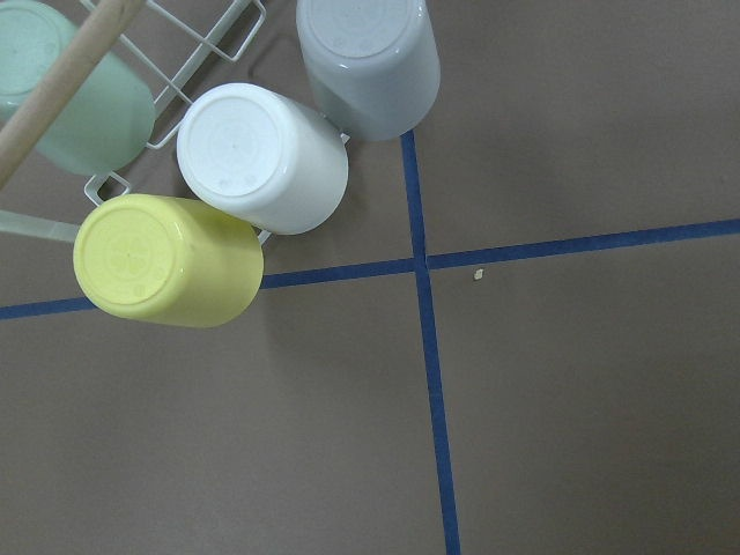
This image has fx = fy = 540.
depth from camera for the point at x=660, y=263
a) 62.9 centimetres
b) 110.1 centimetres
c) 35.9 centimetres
c
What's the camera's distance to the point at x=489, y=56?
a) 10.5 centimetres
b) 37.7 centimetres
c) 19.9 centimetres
b
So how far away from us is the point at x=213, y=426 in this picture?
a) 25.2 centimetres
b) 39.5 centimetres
b
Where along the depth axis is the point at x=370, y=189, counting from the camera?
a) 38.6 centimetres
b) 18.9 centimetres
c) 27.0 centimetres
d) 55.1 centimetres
a
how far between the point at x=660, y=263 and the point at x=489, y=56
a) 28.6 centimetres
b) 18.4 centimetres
b
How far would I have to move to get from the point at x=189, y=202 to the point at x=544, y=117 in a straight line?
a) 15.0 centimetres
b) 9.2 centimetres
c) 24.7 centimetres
c
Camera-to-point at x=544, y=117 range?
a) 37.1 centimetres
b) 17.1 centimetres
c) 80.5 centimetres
a
